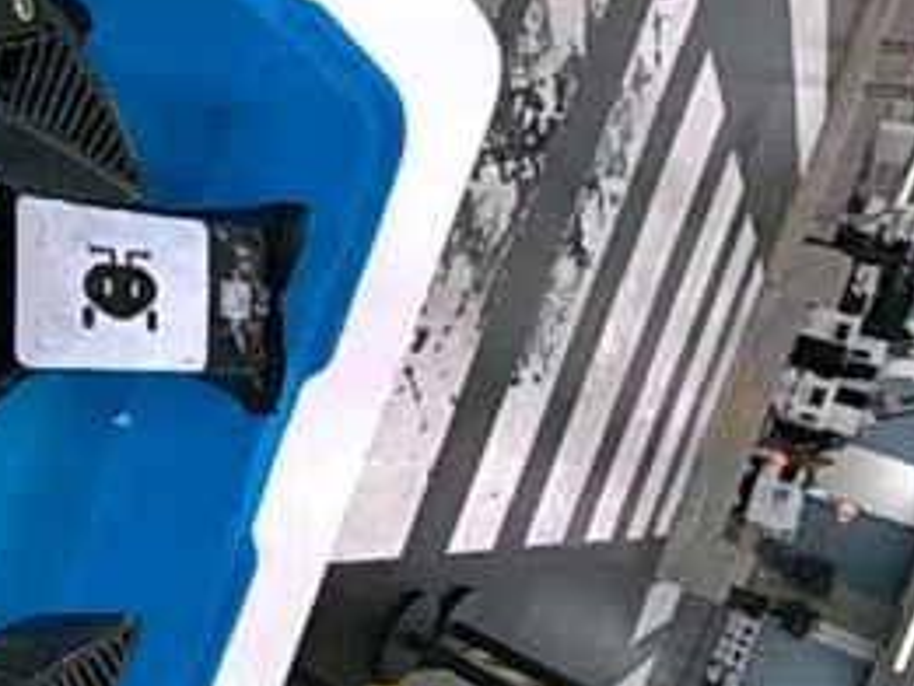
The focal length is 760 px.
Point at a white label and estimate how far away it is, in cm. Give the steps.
Pixel: (110, 264)
Endpoints: (19, 285), (208, 285)
Apparent span = 208 − 19 = 189 px
Physical span ≈ 6.3 cm
Depth = focal length × physical span / apparent span = 760 × 6.3 / 189 = 25.3 cm
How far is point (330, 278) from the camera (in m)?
0.314
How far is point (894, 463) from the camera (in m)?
11.017
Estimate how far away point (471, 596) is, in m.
2.903
